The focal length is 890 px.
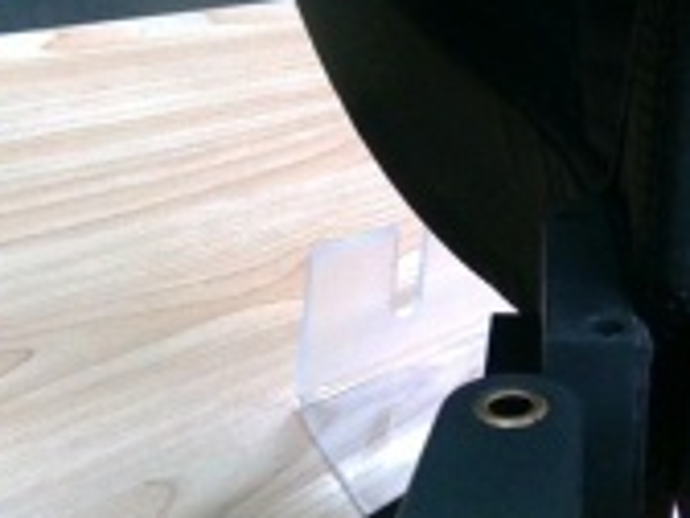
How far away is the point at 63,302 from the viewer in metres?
0.317

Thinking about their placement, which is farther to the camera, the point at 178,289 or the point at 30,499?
the point at 178,289

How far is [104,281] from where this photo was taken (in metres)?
0.324

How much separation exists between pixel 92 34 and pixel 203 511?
248 mm

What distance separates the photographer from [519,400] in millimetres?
73

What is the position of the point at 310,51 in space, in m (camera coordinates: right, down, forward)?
(-0.015, -0.100, 0.441)

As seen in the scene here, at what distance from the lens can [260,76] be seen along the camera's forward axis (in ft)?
1.383

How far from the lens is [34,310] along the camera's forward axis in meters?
0.313

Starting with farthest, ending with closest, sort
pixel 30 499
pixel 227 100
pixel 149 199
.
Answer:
1. pixel 227 100
2. pixel 149 199
3. pixel 30 499

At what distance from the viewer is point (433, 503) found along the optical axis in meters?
0.062

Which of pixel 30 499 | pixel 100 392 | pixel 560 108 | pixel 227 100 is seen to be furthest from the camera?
pixel 227 100

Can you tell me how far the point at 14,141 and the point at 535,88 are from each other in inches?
11.55

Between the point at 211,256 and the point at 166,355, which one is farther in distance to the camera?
the point at 211,256

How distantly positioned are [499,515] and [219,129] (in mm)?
343

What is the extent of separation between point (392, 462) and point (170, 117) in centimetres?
18.6

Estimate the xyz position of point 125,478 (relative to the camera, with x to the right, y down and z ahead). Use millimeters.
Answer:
(-59, 61, 272)

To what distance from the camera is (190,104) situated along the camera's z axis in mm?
400

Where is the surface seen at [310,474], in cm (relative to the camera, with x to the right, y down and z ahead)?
(-0.9, 6.3, 27.5)

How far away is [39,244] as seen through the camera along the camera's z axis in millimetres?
334

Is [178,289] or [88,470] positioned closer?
[88,470]

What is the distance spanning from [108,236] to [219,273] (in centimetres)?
4.1

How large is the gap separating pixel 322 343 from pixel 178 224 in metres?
0.100

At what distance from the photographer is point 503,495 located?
0.062 m
